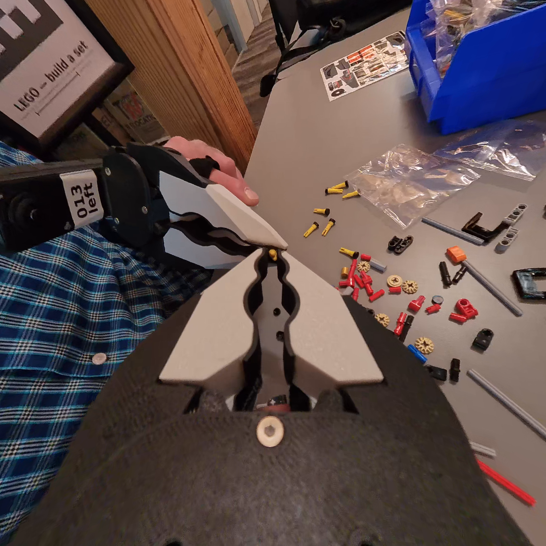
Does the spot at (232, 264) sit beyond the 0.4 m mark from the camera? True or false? False.
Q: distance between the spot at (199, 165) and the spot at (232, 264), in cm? About 7.7 cm.
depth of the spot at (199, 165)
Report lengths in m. About 0.168 m.
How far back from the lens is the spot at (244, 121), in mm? About 664 mm.
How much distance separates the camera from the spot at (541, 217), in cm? About 20.2 cm.
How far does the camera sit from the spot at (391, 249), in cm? About 23.8 cm.
